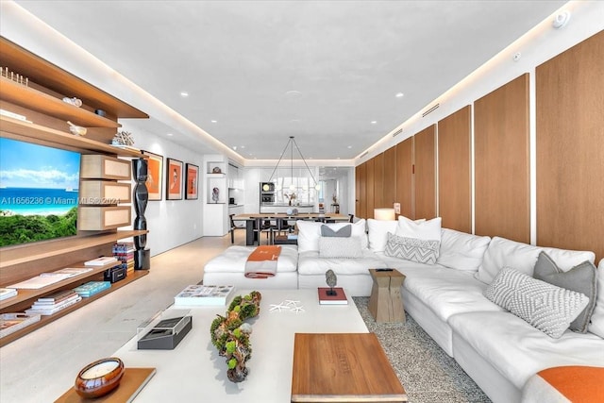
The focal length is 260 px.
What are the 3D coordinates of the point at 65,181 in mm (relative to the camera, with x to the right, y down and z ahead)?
(-2753, -231, 3066)

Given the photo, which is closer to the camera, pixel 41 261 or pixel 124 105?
pixel 41 261

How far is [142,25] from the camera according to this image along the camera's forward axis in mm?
2314

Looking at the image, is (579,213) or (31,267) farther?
(31,267)

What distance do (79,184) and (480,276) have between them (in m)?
4.67

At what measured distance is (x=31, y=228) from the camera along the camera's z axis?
8.76 feet

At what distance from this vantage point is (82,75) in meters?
2.98

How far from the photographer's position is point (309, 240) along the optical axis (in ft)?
12.4

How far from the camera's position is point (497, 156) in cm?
300

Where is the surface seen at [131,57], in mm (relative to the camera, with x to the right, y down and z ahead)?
(-1839, -1558, 2842)

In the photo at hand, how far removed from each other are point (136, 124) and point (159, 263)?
8.38 ft

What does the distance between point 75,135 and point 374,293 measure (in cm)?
367

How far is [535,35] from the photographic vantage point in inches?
99.7

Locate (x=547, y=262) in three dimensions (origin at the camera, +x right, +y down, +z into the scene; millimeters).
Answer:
(1700, 424, 1820)

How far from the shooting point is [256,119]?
16.8ft

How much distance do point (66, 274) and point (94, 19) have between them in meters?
2.56

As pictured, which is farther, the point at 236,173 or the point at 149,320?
the point at 236,173

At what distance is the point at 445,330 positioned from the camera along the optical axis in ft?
6.58

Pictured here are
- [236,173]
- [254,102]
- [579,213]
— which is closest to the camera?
[579,213]

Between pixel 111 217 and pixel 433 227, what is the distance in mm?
4250

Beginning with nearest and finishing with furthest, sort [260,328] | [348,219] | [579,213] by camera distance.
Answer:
[260,328]
[579,213]
[348,219]

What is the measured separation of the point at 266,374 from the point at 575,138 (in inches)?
114

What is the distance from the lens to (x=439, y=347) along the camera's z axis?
84.4 inches
